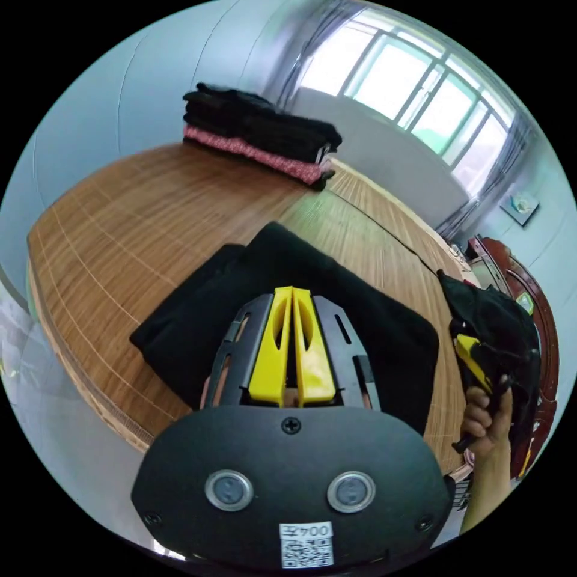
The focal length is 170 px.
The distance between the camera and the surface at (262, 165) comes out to 18 inches.
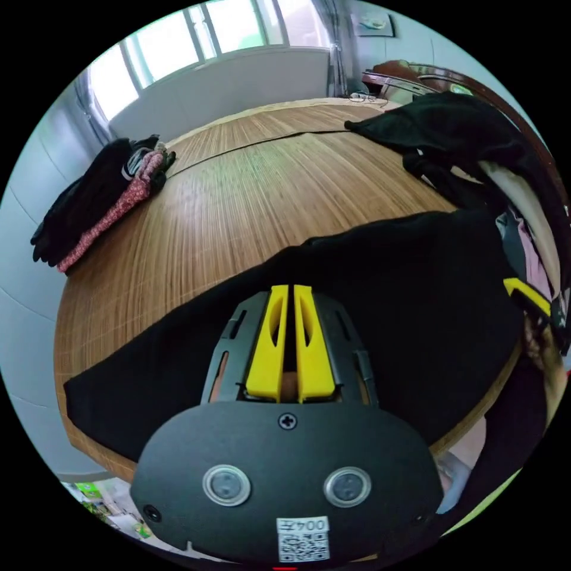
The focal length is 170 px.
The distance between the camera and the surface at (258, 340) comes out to 3 inches.
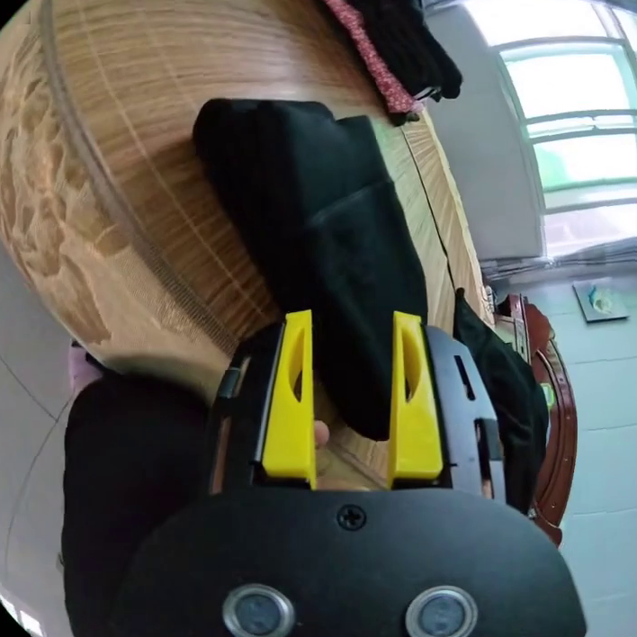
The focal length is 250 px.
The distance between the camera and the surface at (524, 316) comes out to 63 inches.
